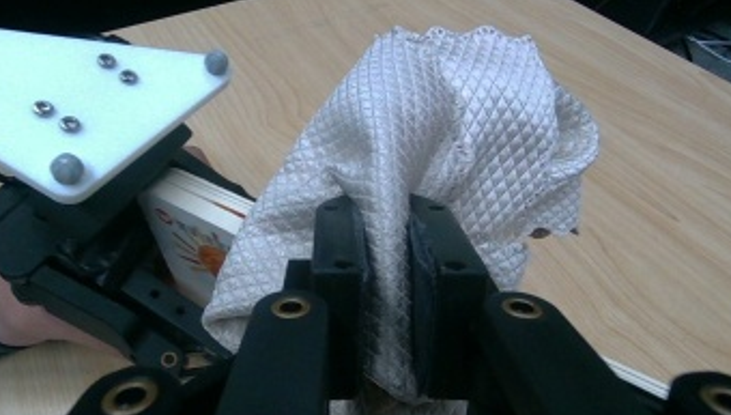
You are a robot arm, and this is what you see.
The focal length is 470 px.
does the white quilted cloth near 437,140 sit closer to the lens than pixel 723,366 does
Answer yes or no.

Yes

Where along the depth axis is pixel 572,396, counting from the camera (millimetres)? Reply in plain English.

Along the camera's viewing axis, pixel 572,396 is 54mm out.

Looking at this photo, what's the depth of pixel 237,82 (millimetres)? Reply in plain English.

The z-distance from the camera to pixel 237,82 is 380mm.

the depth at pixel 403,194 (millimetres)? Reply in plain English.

Pixel 403,194 appears at a camera distance of 99mm.

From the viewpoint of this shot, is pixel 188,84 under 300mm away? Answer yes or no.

Yes

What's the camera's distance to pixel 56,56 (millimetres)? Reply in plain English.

The distance from the camera to pixel 56,56 is 111mm.

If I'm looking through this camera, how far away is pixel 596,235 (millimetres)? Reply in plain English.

Pixel 596,235 sits 304mm from the camera.

